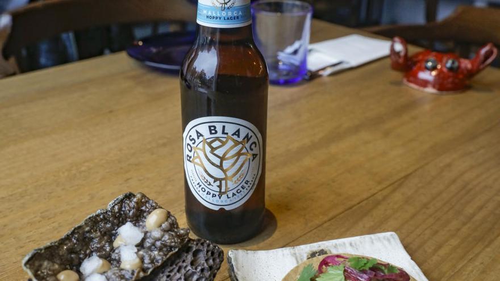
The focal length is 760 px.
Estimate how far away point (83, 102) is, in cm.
89.9
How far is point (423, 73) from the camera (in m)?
0.955
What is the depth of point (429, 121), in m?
0.874
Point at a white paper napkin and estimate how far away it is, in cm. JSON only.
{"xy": [346, 52], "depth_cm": 109.4}
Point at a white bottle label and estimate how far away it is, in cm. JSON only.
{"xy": [222, 160], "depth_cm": 59.7}
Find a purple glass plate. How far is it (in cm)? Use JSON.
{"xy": [163, 50], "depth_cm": 104.8}
